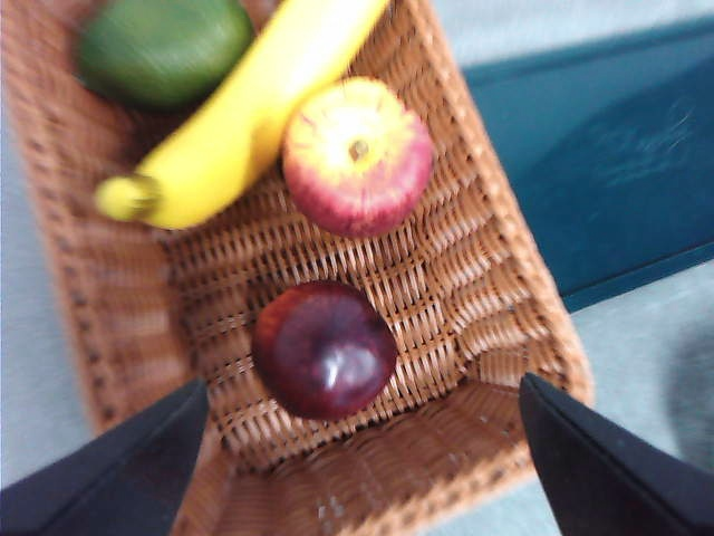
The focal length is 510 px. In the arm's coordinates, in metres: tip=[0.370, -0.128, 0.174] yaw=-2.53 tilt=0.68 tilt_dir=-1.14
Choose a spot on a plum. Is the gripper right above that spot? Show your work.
Plum: at (325, 350)
Spot straight below the gripper: (339, 405)
Gap right in the picture ≈ -0.006 m
Gap up in the picture ≈ 0.021 m
Picture right, in the arm's axes = (cos(yaw), sin(yaw)) = (cos(-2.53), sin(-2.53)) = (-0.819, -0.574)
Picture up, in the arm's axes = (-sin(yaw), cos(yaw)) = (0.574, -0.819)
Move = gap right × picture right + gap up × picture up = -0.006 × (-0.819, -0.574) + 0.021 × (0.574, -0.819) = (0.017, -0.014) m
Target = tip + move = (0.370, -0.128) + (0.017, -0.014) = (0.387, -0.142) m
Length of the move = √(0.017² + (-0.014)²) = 0.022 m
Lined up (within 0.02 m)? 0.022 ≥ 0.02, so no
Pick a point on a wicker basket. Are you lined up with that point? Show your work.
Wicker basket: at (491, 257)
Spot straight below the gripper: (339, 405)
Gap right in the picture ≈ 0.075 m
Gap up in the picture ≈ 0.070 m
Picture right, in the arm's axes = (cos(yaw), sin(yaw)) = (cos(-2.53), sin(-2.53)) = (-0.819, -0.574)
Picture up, in the arm's axes = (-sin(yaw), cos(yaw)) = (0.574, -0.819)
Move = gap right × picture right + gap up × picture up = 0.075 × (-0.819, -0.574) + 0.070 × (0.574, -0.819) = (-0.021, -0.100) m
Target = tip + move = (0.370, -0.128) + (-0.021, -0.100) = (0.349, -0.228) m
Length of the move = √((-0.021)² + (-0.100)²) = 0.102 m
Lined up (within 0.02 m)? 0.102 ≥ 0.02, so no
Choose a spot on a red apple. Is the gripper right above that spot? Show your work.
Red apple: at (357, 156)
Spot straight below the gripper: (339, 405)
Gap right in the picture ≈ 0.005 m
Gap up in the picture ≈ 0.104 m
Picture right, in the arm's axes = (cos(yaw), sin(yaw)) = (cos(-2.53), sin(-2.53)) = (-0.819, -0.574)
Picture up, in the arm's axes = (-sin(yaw), cos(yaw)) = (0.574, -0.819)
Move = gap right × picture right + gap up × picture up = 0.005 × (-0.819, -0.574) + 0.104 × (0.574, -0.819) = (0.056, -0.088) m
Target = tip + move = (0.370, -0.128) + (0.056, -0.088) = (0.426, -0.216) m
Length of the move = √(0.056² + (-0.088)²) = 0.104 m
Lined up (within 0.02 m)? 0.104 ≥ 0.02, so no
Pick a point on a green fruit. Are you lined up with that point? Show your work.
Green fruit: at (162, 47)
Spot straight below the gripper: (339, 405)
Gap right in the picture ≈ -0.082 m
Gap up in the picture ≈ 0.158 m
Picture right, in the arm's axes = (cos(yaw), sin(yaw)) = (cos(-2.53), sin(-2.53)) = (-0.819, -0.574)
Picture up, in the arm's axes = (-sin(yaw), cos(yaw)) = (0.574, -0.819)
Move = gap right × picture right + gap up × picture up = -0.082 × (-0.819, -0.574) + 0.158 × (0.574, -0.819) = (0.158, -0.082) m
Target = tip + move = (0.370, -0.128) + (0.158, -0.082) = (0.528, -0.210) m
Length of the move = √(0.158² + (-0.082)²) = 0.178 m
Lined up (within 0.02 m)? 0.178 ≥ 0.02, so no
